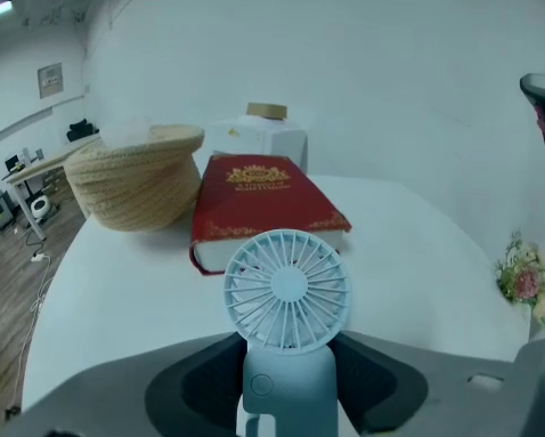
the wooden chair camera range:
Can't see any wooden chair.
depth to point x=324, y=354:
6.9cm.
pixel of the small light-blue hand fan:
x=285, y=292
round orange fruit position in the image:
Not visible.
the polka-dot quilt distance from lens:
Not in frame.
